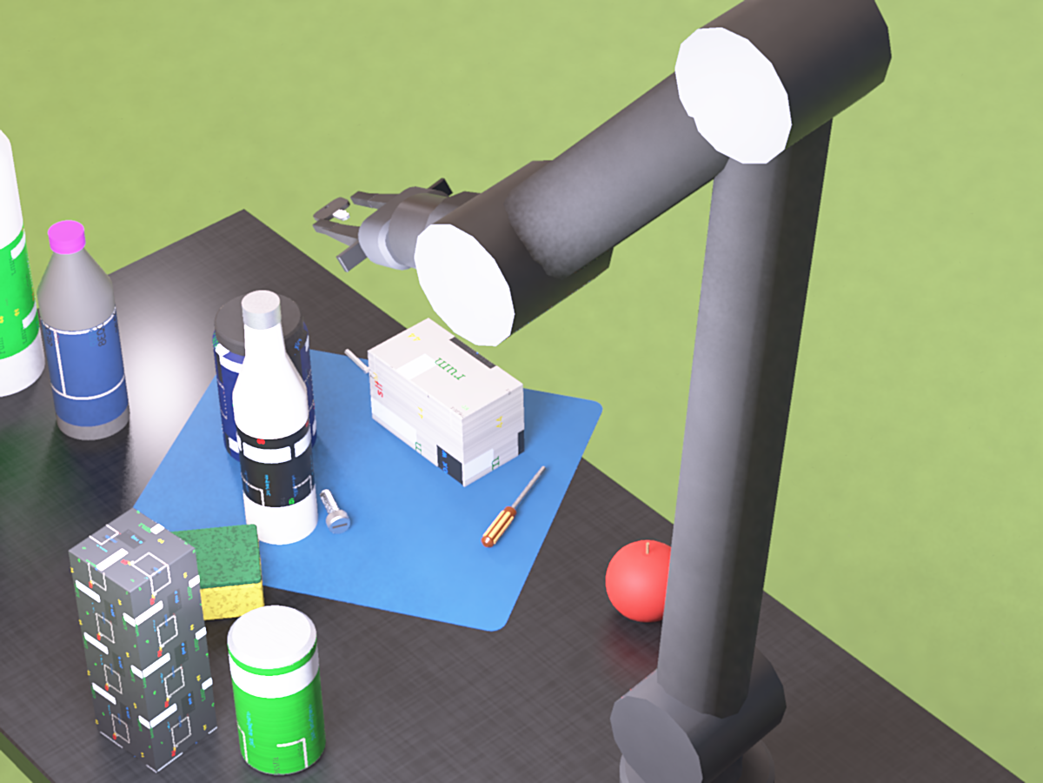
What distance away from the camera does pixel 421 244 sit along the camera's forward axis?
1883mm

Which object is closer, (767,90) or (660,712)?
(767,90)

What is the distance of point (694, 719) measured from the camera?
2086mm

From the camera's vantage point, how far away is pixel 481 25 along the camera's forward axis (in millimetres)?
4263

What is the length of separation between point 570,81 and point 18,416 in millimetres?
1720

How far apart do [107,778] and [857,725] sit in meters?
0.579

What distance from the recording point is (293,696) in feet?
7.131

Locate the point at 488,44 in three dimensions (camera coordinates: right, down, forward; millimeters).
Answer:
(-49, -502, 4223)

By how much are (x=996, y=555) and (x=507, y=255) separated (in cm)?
163.5

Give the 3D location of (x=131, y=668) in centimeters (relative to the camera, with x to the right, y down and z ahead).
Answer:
(-29.1, 20.6, 217.2)

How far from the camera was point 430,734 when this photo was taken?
7.403 feet

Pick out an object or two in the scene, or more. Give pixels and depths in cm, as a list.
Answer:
- bottle (273,429): 235.1 cm
- box (447,401): 245.0 cm

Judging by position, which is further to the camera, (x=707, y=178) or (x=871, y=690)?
(x=871, y=690)

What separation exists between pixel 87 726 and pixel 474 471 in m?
0.411

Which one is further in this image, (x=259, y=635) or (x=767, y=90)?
(x=259, y=635)

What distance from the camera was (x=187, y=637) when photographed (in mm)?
2187

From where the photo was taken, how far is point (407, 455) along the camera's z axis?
251.5cm

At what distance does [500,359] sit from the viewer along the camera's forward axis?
11.990ft
